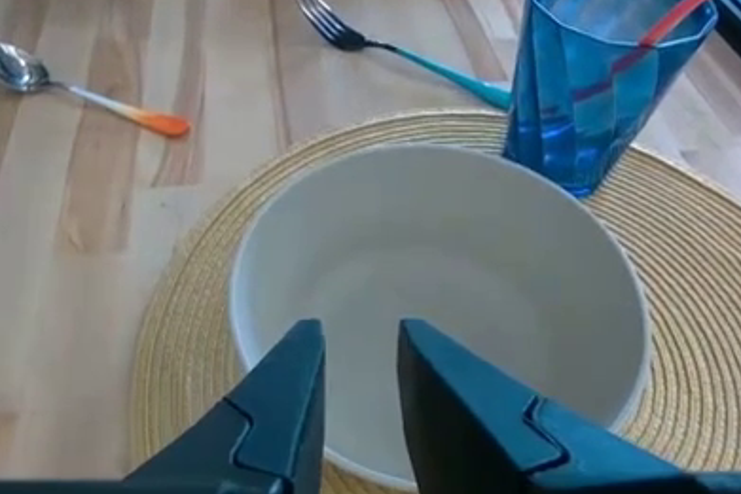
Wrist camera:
Query: the move, not forward, that aims the claw at the spoon at <18, 69>? Answer in inches. Format: JSON Count right and down as positive.
Result: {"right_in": -8.6, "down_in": -0.9}
Query: Report fingertip-to-white bowl at <417, 231> range. Answer in inches. Format: JSON
Result: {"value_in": 8.8}
Query: What's the depth of the spoon at <18, 69> in this frame? Answer in inches. Format: JSON
Result: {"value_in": 16.9}
